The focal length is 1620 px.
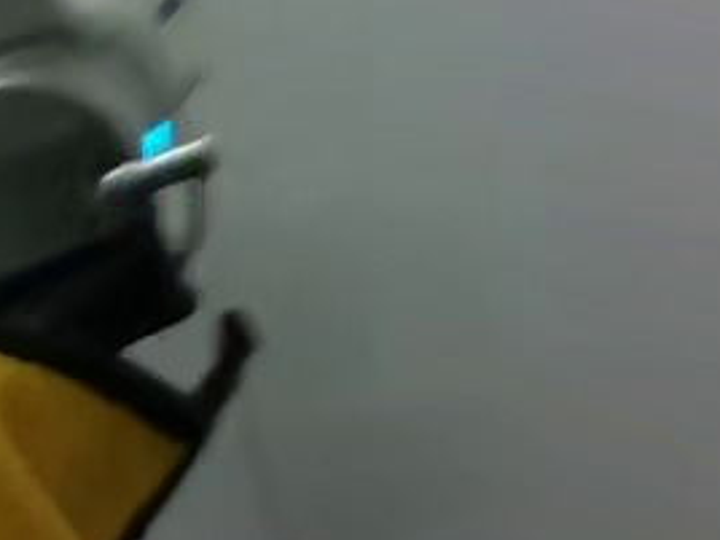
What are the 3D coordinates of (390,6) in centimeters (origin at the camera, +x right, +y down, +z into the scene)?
(1.5, -13.2, 82.6)

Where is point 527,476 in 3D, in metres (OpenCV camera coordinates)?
(0.084, 0.103, 0.819)

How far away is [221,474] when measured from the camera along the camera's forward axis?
79.3 centimetres

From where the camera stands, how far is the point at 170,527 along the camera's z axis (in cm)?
78.7

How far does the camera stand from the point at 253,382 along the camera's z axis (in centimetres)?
79.9

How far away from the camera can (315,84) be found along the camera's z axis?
2.678 feet

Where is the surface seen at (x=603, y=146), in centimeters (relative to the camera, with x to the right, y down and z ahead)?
(12.2, -6.2, 84.0)

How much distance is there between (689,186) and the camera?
33.30 inches

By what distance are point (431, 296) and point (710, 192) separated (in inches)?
6.03

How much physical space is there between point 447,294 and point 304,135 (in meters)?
0.11

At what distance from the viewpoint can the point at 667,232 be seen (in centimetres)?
84.2

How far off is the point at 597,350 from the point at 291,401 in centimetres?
15.7

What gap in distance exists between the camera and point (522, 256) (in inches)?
32.58

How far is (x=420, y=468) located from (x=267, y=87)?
0.671ft

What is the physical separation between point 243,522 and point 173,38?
24.2 cm

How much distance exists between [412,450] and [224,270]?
0.13 metres

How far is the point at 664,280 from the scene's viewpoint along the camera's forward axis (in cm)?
83.9

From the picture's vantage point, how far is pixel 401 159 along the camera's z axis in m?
0.82
